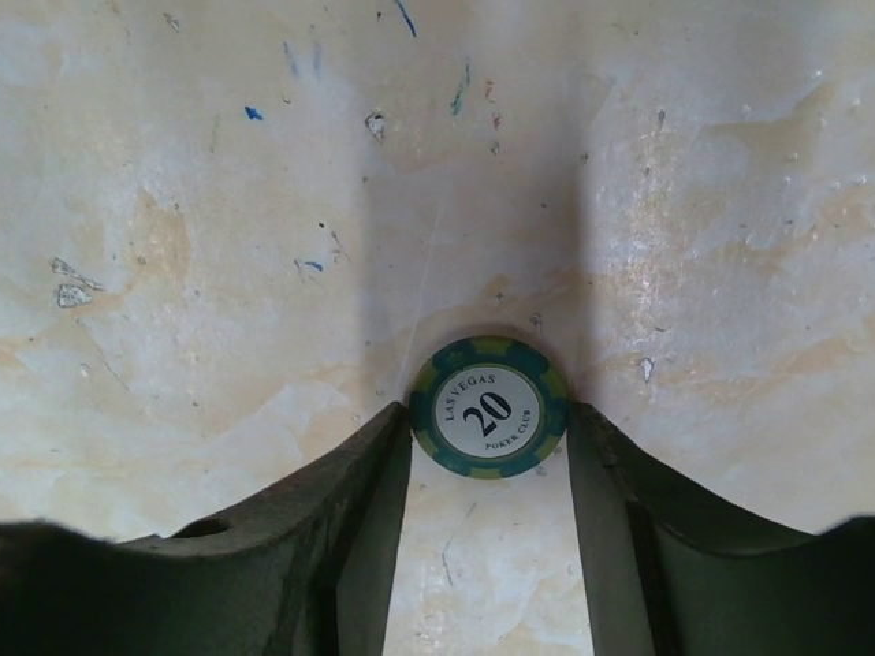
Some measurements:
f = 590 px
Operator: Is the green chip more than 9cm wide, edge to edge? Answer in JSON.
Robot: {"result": false}
